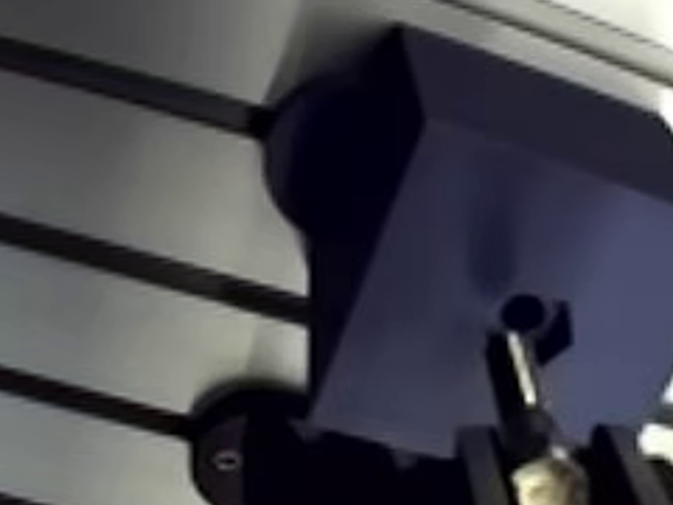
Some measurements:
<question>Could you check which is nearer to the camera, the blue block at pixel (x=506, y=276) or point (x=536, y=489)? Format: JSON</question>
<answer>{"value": "point (x=536, y=489)"}</answer>
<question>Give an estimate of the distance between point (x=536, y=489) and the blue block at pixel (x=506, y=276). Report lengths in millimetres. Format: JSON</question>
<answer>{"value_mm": 60}</answer>
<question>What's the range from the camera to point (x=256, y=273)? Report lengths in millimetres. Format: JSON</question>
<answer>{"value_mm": 297}</answer>
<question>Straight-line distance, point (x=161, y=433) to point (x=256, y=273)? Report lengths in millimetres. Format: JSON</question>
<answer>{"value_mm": 63}</answer>
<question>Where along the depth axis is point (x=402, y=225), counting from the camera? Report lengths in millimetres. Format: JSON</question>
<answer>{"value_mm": 212}</answer>
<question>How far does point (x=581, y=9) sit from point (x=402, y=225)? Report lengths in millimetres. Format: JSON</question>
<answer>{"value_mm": 89}</answer>
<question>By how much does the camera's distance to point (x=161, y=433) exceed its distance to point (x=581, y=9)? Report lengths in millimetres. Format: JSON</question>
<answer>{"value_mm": 60}</answer>
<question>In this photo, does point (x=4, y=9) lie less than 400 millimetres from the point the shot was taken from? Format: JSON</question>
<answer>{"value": true}</answer>
